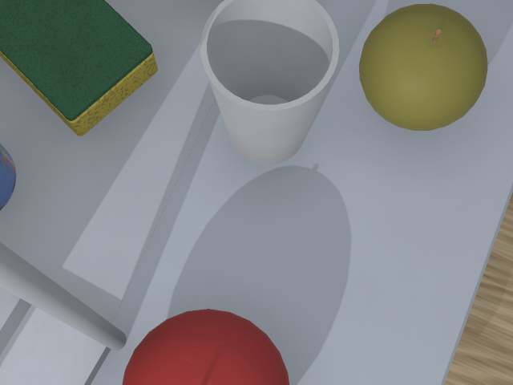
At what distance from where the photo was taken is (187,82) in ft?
1.589

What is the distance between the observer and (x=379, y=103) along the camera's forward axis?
1.442ft

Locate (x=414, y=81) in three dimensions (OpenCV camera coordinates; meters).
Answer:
(0.083, -0.058, 0.420)

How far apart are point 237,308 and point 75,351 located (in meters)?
0.090

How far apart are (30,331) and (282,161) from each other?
170 mm

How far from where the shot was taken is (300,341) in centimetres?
44.0

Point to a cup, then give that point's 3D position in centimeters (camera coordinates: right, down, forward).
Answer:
(268, 71), at (0.7, -6.8, 45.3)

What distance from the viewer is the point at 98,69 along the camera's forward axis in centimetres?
45.3

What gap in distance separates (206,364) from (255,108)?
11.8cm

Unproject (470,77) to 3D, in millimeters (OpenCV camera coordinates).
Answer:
(113, -61, 424)

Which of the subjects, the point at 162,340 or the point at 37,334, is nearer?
the point at 162,340

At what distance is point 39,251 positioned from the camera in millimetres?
455

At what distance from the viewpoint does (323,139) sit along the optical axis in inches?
18.66

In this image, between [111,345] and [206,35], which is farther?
[111,345]

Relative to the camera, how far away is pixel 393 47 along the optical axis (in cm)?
42.4

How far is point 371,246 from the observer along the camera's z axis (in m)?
0.455

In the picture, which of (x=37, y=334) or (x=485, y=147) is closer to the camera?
(x=37, y=334)

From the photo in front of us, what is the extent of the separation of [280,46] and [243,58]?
2.1 cm
